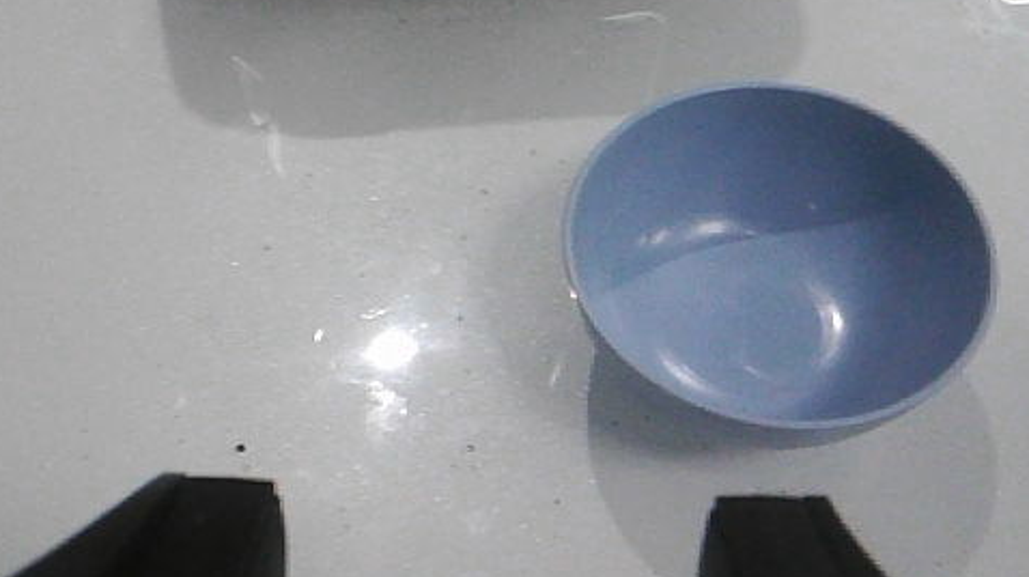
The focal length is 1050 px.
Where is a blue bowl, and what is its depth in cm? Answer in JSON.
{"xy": [776, 255], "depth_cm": 39.1}
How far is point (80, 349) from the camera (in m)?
0.38
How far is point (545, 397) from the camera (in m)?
0.37
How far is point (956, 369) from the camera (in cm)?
30.5
